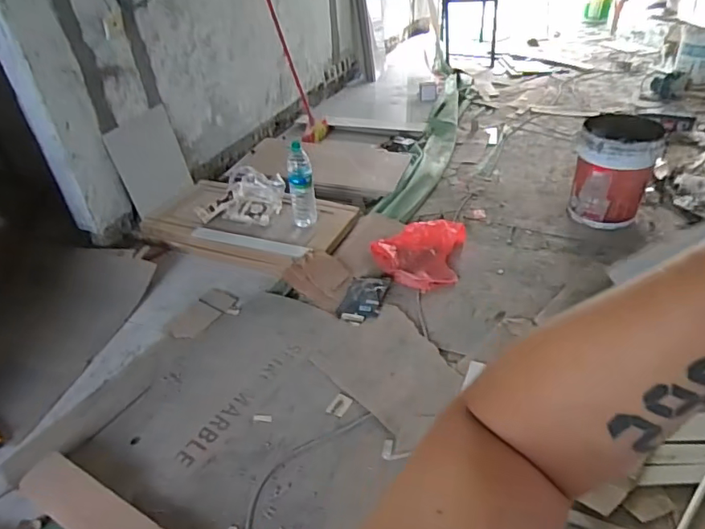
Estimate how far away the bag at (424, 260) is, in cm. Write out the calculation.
Endpoints: (369, 248), (462, 248)
Actual size ≈ 35.2 cm
Size in pixels = 462 - 369 = 93 px
Focal length ≈ 500 px
Depth = focal length × actual size / size in pixels = 500 × 35.2 / 93 = 189.2 cm
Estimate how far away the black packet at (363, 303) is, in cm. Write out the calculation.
Endpoints: (374, 277), (354, 322)
Actual size ≈ 17.2 cm
Size in pixels = √((374 - 354)² + (322 - 277)²) = 49 px
Depth = focal length × actual size / size in pixels = 500 × 17.2 / 49 = 175.5 cm
